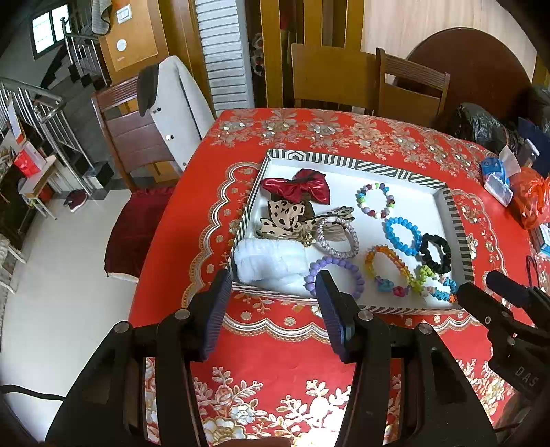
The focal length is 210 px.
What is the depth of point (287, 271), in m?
0.225
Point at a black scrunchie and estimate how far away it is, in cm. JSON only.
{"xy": [443, 267], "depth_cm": 21.9}
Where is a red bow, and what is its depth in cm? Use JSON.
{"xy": [308, 180], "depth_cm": 29.4}
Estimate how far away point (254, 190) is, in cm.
28.7
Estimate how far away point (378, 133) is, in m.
0.423
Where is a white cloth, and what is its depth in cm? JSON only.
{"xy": [182, 115], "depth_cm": 62.9}
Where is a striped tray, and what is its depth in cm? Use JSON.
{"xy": [425, 200], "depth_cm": 30.2}
